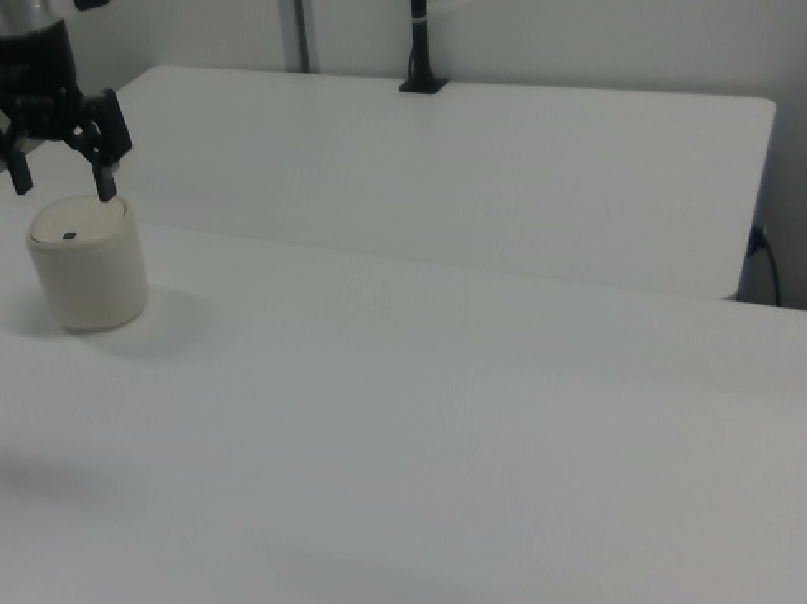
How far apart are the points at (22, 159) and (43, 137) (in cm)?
5.6
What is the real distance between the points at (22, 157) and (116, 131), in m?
0.11
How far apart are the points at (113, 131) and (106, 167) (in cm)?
4.0
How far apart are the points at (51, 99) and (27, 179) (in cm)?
11.1
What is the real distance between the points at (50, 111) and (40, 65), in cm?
5.0
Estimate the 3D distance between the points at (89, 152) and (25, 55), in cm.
10.4
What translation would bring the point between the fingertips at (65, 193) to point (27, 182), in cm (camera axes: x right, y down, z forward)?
-4.0, -1.2, 1.3
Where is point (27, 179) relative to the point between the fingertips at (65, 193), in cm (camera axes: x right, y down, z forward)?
-3.9, -1.6, 1.2
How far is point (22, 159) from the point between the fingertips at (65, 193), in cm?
5.3
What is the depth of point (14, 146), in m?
0.93
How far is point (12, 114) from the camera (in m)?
0.91
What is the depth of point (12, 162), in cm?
94.8
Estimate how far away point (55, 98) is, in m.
0.89
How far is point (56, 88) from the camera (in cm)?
87.2
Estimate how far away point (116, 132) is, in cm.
90.8
